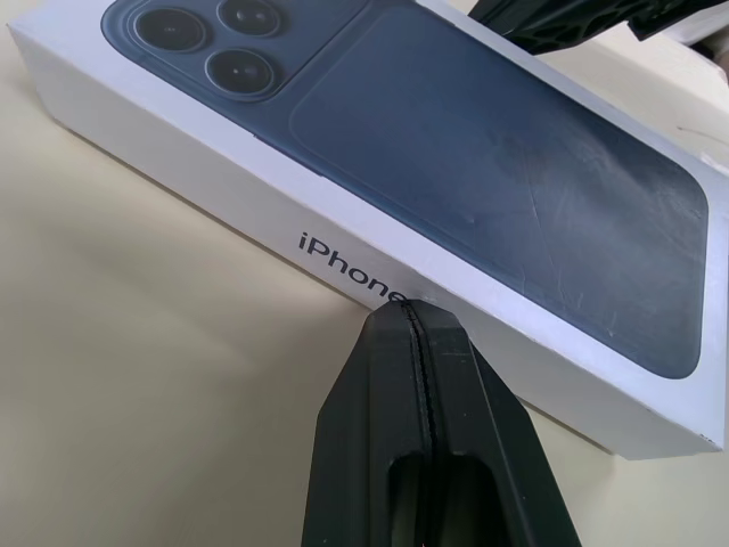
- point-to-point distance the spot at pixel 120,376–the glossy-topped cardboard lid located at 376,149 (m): 0.07
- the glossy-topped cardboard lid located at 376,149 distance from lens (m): 0.10
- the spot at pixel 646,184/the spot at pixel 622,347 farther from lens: spot at pixel 646,184
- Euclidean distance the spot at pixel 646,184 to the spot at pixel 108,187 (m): 0.14
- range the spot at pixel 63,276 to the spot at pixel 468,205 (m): 0.09
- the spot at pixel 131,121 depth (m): 0.09
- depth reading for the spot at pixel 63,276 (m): 0.09
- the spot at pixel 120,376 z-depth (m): 0.09
